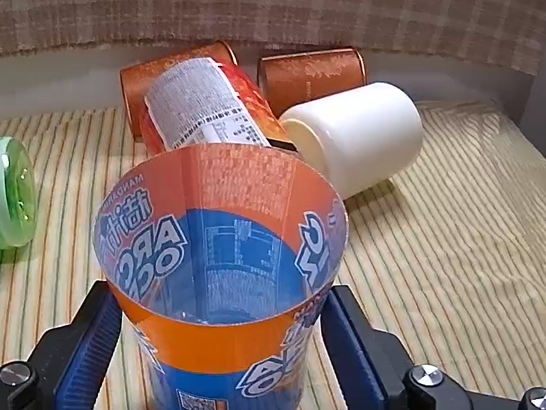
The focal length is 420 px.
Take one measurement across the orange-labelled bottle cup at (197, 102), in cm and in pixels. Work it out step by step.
Actual size ~ 7.5 cm
Opposite edges: (145, 103), (266, 101)
Size in pixels = sqrt((266 - 145)**2 + (103 - 101)**2) = 121 px
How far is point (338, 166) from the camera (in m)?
0.255
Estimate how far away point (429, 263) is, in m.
0.264
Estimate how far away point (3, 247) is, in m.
0.218
